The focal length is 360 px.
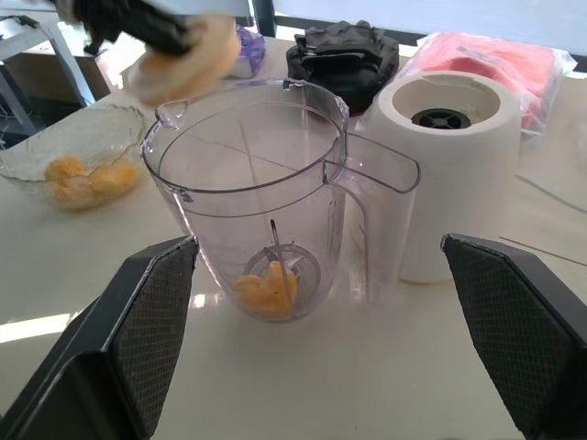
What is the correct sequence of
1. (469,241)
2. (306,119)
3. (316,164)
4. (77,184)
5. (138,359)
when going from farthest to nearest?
1. (77,184)
2. (306,119)
3. (316,164)
4. (469,241)
5. (138,359)

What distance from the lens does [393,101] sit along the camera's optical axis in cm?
27.8

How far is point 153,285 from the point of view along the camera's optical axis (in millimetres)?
69

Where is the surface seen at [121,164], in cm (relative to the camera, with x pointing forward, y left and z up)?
(46.7, 21.8, 7.1)

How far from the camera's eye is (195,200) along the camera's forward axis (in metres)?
0.185

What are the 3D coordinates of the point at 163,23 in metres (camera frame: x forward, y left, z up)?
(0.312, 0.110, 0.171)

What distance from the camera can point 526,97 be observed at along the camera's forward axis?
1.371 ft

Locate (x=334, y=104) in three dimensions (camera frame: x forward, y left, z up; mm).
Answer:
(233, -28, 74)

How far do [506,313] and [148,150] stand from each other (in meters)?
0.200

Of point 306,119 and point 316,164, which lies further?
point 306,119

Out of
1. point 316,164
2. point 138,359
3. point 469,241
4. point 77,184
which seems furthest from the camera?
point 77,184

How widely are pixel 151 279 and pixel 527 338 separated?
0.071 metres

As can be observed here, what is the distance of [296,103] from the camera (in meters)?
0.258

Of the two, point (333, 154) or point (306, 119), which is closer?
point (333, 154)

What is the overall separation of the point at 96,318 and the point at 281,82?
0.750 ft

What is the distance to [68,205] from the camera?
1.437ft

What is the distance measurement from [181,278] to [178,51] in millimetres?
302

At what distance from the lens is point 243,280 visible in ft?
0.859

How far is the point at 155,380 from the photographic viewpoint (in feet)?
0.224

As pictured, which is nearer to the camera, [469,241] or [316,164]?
[469,241]

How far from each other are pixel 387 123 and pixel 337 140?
80 mm

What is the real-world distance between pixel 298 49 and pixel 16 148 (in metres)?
0.465

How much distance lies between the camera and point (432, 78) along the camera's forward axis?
29.1 centimetres
